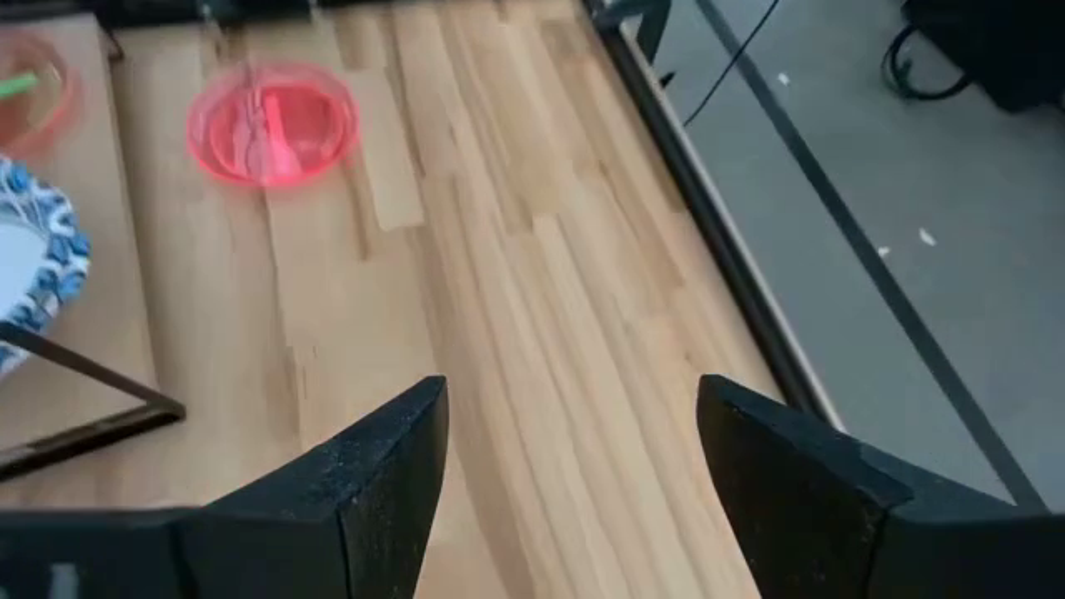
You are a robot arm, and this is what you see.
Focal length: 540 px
Operator: For a grab at the centre of this view, which way should the robot correct to get the blue-and-white plate seen at (42, 238), right or left?
Robot: left
Operator: Suppose the image is mirrored across its horizontal midline. Is the blue-and-white plate seen at (42, 238) then left or right of centre?
Robot: left
